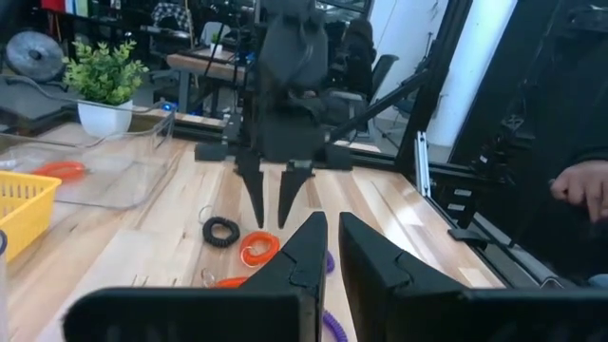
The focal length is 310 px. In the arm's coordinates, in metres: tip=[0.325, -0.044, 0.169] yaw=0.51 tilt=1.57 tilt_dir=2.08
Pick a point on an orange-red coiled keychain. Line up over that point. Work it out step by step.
Orange-red coiled keychain: at (252, 259)
Where the gripper would land: below the image
Offset right in the image ~ -0.047 m
Offset up in the image ~ 0.198 m
Image right, in the arm's axes = (cos(yaw), sin(yaw)) = (cos(0.51), sin(0.51)) = (0.873, 0.488)
Image up, in the arm's axes = (-sin(yaw), cos(yaw)) = (-0.488, 0.873)
Move = offset right * image right + offset up * image up = -0.047 * (0.873, 0.488) + 0.198 * (-0.488, 0.873) = (-0.138, 0.150) m
Target = tip + move = (0.325, -0.044) + (-0.138, 0.150) = (0.187, 0.106) m
Distance to move = sqrt((-0.138)**2 + 0.150**2) = 0.204 m
Already lined up (within 0.02 m)? 0.204 >= 0.02, so no
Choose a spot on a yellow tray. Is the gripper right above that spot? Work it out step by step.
Yellow tray: at (26, 189)
Where the gripper would land: below the image
Offset right in the image ~ -0.287 m
Offset up in the image ~ 0.190 m
Image right, in the arm's axes = (cos(yaw), sin(yaw)) = (cos(0.51), sin(0.51)) = (0.873, 0.488)
Image up, in the arm's axes = (-sin(yaw), cos(yaw)) = (-0.488, 0.873)
Move = offset right * image right + offset up * image up = -0.287 * (0.873, 0.488) + 0.190 * (-0.488, 0.873) = (-0.343, 0.026) m
Target = tip + move = (0.325, -0.044) + (-0.343, 0.026) = (-0.018, -0.018) m
Distance to move = sqrt((-0.343)**2 + 0.026**2) = 0.344 m
Lined up (within 0.02 m)? 0.344 >= 0.02, so no
